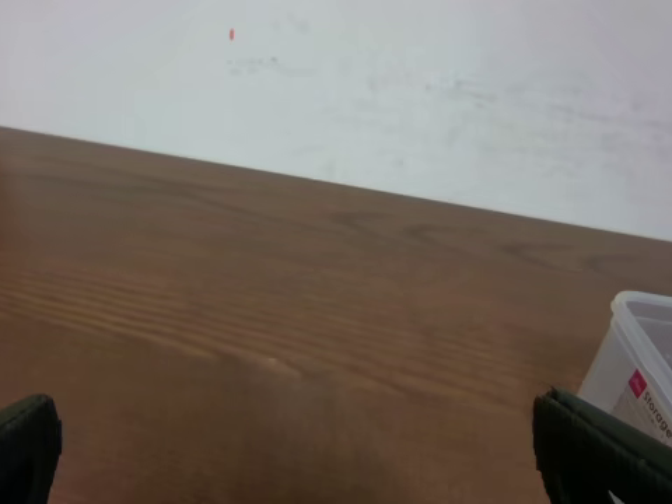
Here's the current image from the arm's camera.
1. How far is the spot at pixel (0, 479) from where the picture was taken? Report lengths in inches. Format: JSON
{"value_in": 2.7}
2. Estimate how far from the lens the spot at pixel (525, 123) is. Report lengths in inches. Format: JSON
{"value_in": 21.8}
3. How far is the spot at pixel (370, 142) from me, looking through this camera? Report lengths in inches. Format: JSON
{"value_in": 23.0}
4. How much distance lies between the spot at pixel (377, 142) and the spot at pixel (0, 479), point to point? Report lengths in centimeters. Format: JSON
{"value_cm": 55.3}
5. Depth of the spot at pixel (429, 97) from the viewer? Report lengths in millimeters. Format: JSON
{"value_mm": 549}
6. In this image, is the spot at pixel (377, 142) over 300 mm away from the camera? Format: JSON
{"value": true}
